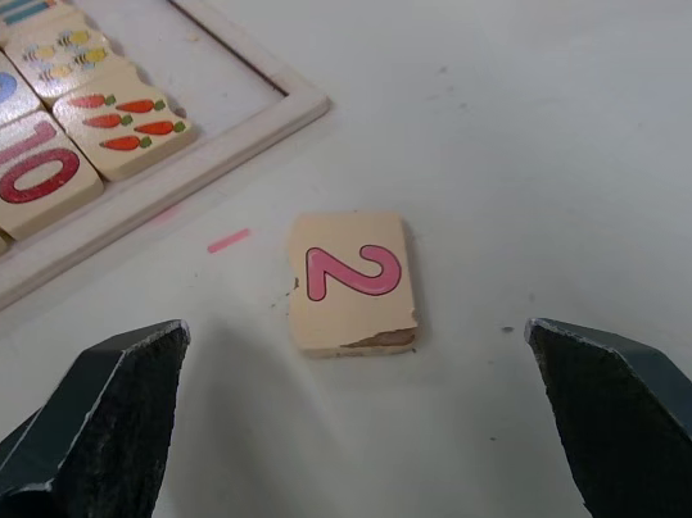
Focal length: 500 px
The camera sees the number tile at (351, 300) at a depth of 11.0 centimetres.
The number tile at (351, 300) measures 2.5 centimetres across.
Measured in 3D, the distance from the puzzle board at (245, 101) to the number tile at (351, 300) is 7.4 centimetres.
